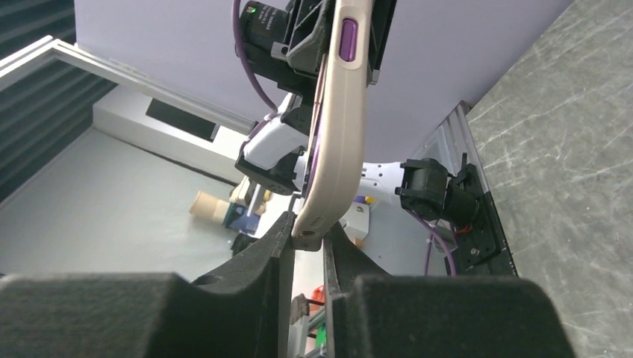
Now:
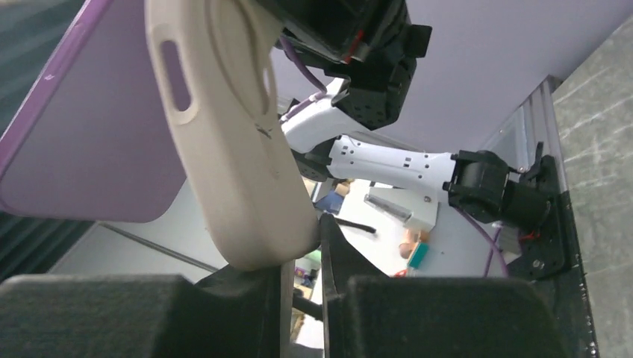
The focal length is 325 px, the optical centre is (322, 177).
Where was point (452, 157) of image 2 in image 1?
[401, 166]
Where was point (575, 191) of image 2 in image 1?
[495, 190]
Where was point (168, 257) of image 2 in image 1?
hidden
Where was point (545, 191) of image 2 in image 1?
[472, 192]
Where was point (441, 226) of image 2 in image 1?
[374, 233]
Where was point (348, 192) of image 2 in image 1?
[265, 210]
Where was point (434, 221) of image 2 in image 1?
[367, 229]
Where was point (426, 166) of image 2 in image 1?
[380, 175]
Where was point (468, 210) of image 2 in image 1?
[417, 210]
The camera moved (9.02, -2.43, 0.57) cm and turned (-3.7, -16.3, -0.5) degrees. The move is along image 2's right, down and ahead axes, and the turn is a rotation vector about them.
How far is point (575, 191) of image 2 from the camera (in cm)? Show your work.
Same point in image 1: (495, 190)
Lens distortion: small
Corrected for the turn = (495, 190) rotated by (3.7, 16.3, 0.5) degrees = (639, 172)
Disparity in x = 639 - 575 = 64 px
Pixels from centre = 639 - 322 = 317 px
Depth = (focal length * move right - pixels from centre * move ahead) / disparity = (325 * 9.02 - 317 * 0.57) / 64 = (2931.5 - 180.69) / 64 = 2750.81 / 64 = 43.0 cm
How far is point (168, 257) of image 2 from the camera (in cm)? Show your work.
Same point in image 1: hidden, so can't triangulate
Depth ~ 278.1 cm
